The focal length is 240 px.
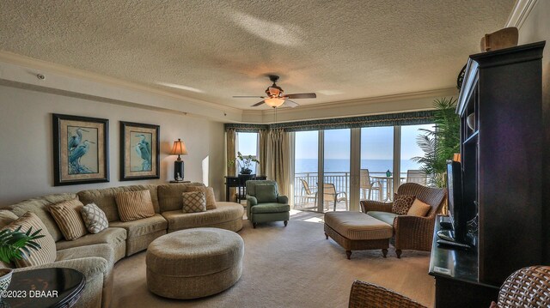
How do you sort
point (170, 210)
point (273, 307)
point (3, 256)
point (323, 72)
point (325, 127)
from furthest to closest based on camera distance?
point (325, 127) → point (170, 210) → point (323, 72) → point (273, 307) → point (3, 256)

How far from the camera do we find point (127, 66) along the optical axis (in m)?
3.18

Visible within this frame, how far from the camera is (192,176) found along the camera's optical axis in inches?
217

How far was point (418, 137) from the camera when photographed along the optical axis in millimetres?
4625

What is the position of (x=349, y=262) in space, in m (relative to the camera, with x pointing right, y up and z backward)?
(0.97, -1.42, -3.18)

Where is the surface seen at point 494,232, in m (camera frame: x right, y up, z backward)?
(1.12, -0.40, -1.24)

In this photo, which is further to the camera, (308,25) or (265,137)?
(265,137)

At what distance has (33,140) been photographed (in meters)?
3.28

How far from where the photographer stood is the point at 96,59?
9.69ft

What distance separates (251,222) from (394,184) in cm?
301

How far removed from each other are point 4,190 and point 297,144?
17.2 feet

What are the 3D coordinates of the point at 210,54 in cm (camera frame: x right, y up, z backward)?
(-73, 114, -279)

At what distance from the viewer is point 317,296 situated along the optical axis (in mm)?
2408

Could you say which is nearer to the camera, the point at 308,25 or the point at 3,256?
the point at 3,256

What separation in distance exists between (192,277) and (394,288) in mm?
2063

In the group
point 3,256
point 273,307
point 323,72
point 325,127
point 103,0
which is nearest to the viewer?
point 3,256

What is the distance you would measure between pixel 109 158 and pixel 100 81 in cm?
126

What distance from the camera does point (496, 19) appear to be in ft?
6.74

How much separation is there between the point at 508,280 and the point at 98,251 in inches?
123

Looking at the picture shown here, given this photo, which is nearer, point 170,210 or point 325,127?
point 170,210

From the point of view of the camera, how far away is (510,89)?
1224 mm

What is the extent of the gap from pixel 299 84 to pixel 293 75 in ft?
1.57

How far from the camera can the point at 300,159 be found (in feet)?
20.9
